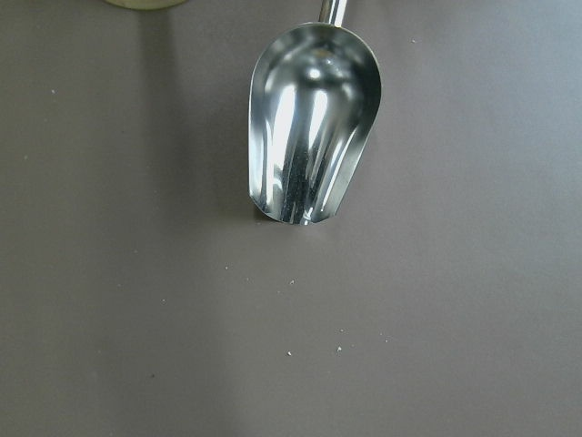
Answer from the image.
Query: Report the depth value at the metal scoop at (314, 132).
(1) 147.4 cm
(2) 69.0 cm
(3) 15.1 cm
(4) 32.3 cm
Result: 4
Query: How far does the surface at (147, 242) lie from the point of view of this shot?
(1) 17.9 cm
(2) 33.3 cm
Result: 2
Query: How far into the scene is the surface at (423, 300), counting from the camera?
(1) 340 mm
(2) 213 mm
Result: 1
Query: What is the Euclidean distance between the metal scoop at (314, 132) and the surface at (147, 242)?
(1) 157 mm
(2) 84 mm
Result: 1
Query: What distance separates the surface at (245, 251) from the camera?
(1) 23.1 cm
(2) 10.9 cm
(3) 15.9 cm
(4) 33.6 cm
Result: 4
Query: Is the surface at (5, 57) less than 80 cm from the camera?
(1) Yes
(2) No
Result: 1
